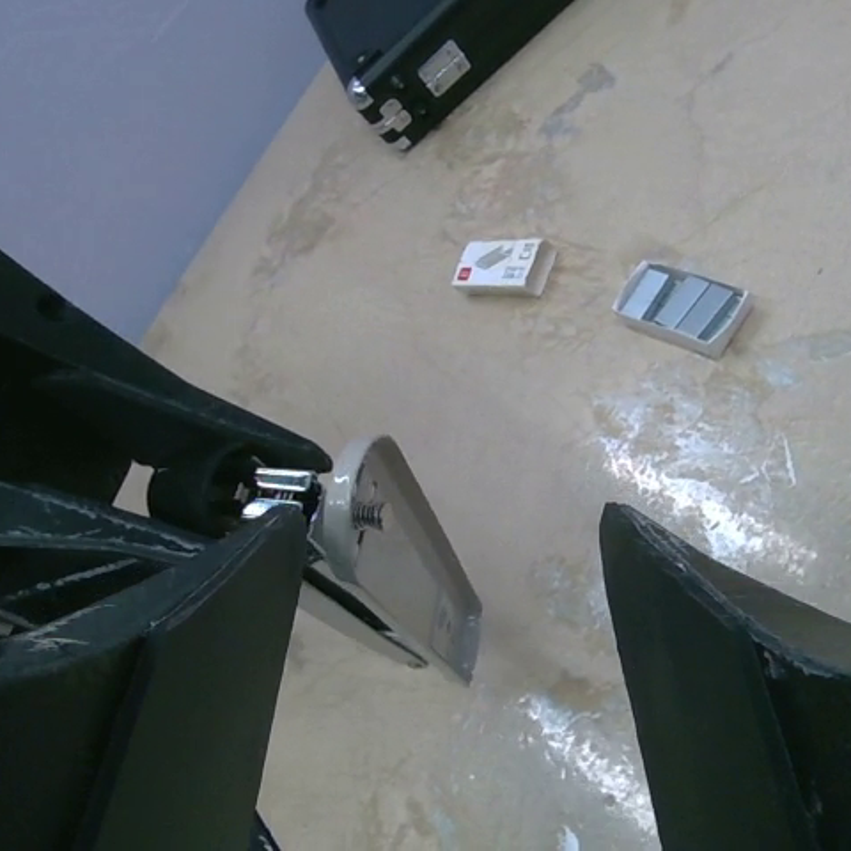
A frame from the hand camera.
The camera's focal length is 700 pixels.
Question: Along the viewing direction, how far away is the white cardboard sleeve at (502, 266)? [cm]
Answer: 38.5 cm

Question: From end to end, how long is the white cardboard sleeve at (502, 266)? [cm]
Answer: 5.3 cm

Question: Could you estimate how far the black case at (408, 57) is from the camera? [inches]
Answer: 18.3 in

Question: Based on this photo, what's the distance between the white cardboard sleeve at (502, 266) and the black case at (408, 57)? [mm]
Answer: 189 mm

